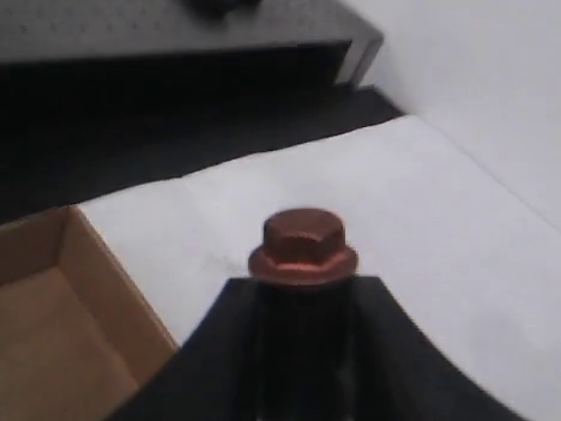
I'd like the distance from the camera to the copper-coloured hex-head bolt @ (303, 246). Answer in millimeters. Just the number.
105
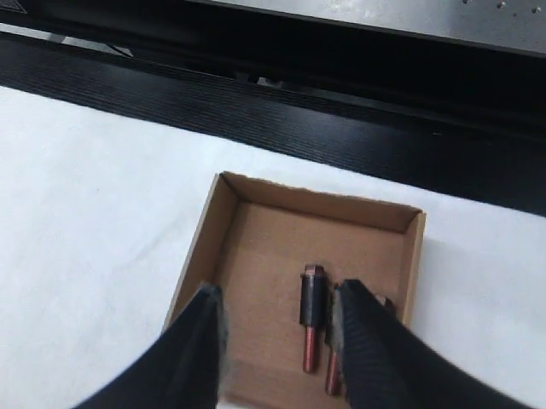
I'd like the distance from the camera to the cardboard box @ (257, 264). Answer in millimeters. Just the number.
322
